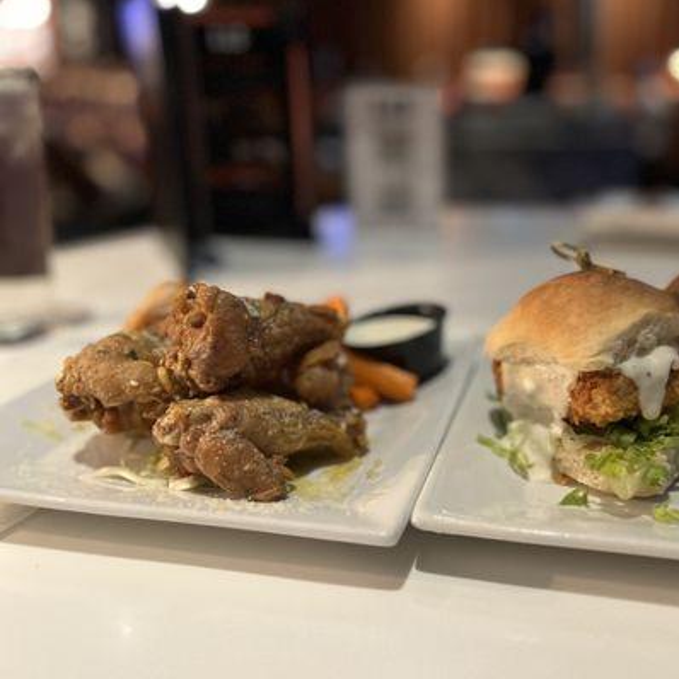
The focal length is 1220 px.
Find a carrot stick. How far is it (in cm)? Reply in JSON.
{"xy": [383, 377], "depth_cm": 53.7}
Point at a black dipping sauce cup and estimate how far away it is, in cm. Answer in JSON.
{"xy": [415, 347], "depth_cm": 54.9}
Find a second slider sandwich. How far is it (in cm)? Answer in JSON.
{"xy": [599, 377], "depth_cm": 44.0}
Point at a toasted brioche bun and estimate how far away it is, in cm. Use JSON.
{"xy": [586, 321], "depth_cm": 44.4}
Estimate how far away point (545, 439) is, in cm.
46.2
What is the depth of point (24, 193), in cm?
64.8
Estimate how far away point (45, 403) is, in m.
0.500
